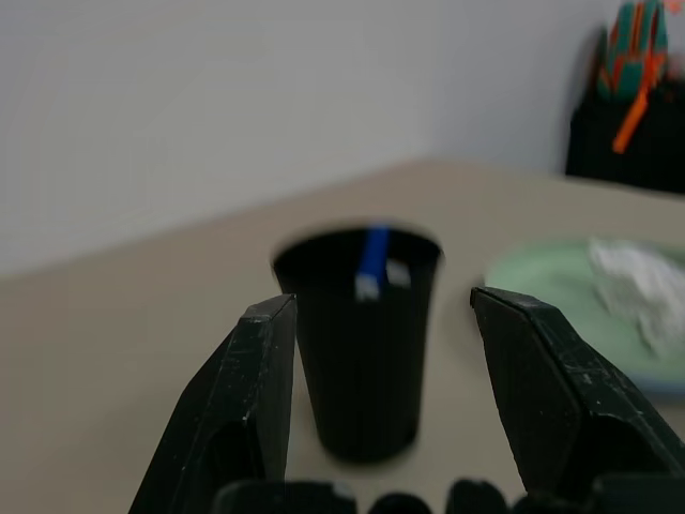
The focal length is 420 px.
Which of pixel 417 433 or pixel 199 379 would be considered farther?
pixel 417 433

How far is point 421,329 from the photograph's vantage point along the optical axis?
0.208m

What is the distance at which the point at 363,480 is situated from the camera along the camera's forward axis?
0.221m

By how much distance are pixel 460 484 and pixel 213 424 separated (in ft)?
0.115

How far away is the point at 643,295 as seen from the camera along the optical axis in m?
0.310

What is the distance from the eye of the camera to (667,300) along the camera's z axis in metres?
0.303

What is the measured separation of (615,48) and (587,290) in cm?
109.0

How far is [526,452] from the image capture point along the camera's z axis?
7.7 centimetres

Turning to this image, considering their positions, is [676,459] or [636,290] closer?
[676,459]

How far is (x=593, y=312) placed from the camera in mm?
332

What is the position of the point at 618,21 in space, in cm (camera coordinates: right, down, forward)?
(72.8, -63.0, 109.5)

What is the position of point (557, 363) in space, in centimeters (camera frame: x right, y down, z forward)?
(3.5, 1.7, 6.8)

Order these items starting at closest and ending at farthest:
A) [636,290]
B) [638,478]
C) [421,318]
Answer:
1. [638,478]
2. [421,318]
3. [636,290]

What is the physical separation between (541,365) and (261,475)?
4.9 centimetres

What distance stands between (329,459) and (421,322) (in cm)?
9.9

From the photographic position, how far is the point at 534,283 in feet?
1.205

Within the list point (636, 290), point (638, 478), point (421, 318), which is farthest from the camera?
point (636, 290)

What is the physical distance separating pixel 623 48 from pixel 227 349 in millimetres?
1399

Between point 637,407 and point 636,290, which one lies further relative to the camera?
point 636,290

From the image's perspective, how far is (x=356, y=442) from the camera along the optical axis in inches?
8.85

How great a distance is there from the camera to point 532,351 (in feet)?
0.244

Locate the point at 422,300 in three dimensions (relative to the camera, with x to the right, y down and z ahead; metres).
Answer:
(0.038, 0.019, 0.199)
